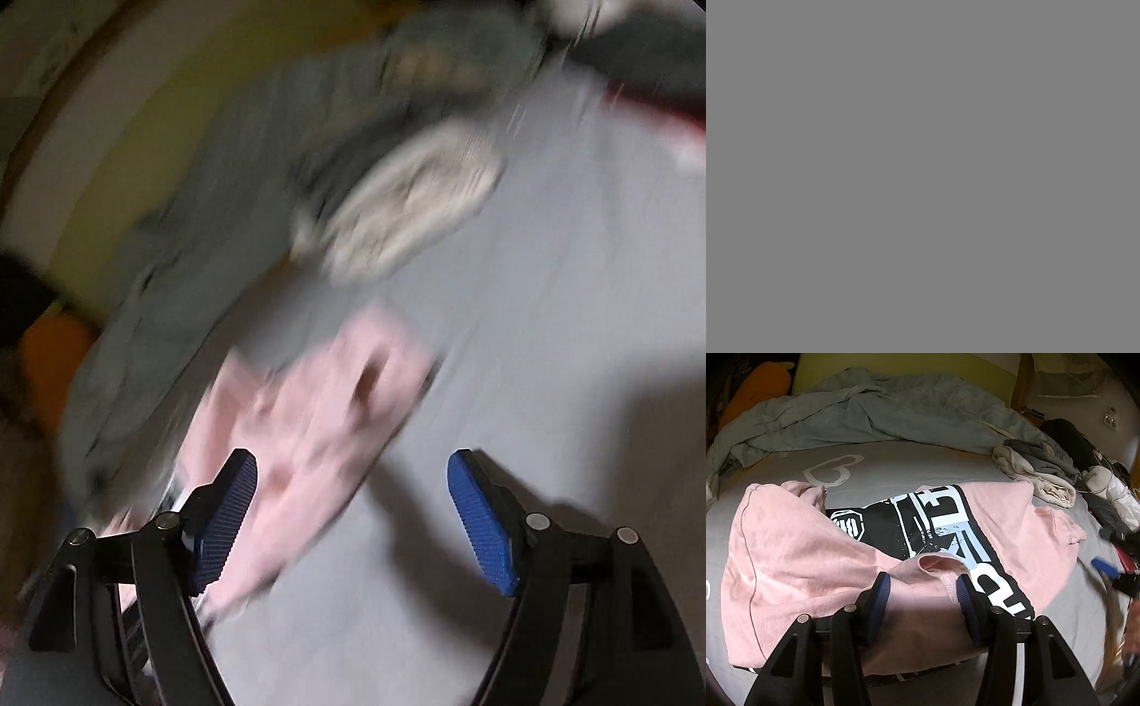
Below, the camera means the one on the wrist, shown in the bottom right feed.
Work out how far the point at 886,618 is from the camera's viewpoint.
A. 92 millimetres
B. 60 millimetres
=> A. 92 millimetres
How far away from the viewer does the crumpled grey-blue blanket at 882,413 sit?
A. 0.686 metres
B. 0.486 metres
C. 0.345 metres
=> C. 0.345 metres
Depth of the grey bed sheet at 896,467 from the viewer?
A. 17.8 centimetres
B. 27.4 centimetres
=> B. 27.4 centimetres
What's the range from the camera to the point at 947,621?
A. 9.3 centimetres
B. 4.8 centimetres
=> A. 9.3 centimetres
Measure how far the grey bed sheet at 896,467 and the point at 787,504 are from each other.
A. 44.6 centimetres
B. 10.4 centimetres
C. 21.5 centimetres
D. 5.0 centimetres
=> C. 21.5 centimetres
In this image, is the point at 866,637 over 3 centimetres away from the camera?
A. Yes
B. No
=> A. Yes
